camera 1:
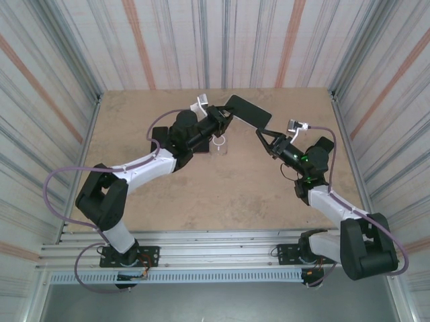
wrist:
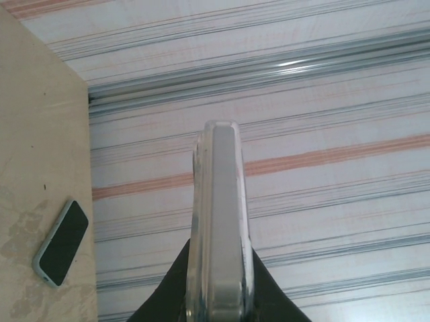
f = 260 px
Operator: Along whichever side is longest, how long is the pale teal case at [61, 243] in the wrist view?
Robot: 145 mm
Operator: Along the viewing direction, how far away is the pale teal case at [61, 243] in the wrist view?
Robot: 452 mm
